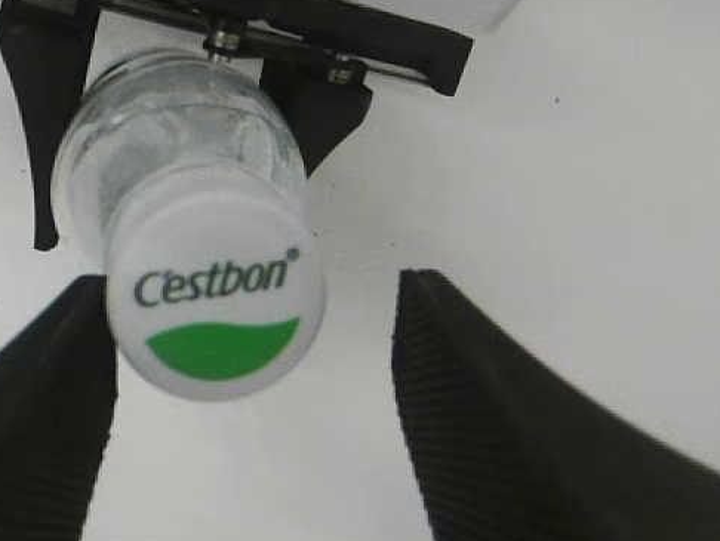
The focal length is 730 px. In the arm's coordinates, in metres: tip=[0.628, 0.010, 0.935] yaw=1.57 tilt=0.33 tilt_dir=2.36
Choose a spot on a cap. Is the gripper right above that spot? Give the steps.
Cap: pixel (217, 309)
Spot straight below the gripper: (260, 327)
Gap right in the image ≈ -0.011 m
Gap up in the image ≈ 0.011 m
Image right, in the arm's axes = (cos(yaw), sin(yaw)) = (cos(1.57), sin(1.57)) = (0.001, 1.000)
Image up, in the arm's axes = (-sin(yaw), cos(yaw)) = (-1.000, 0.001)
Move = gap right × image right + gap up × image up = -0.011 × (0.001, 1.000) + 0.011 × (-1.000, 0.001) = (-0.011, -0.011) m
Target = tip + move = (0.628, 0.010) + (-0.011, -0.011) = (0.617, -0.001) m
Distance to move = √((-0.011)² + (-0.011)²) = 0.016 m
Lined up (within 0.02 m)? 0.016 < 0.02, so yes
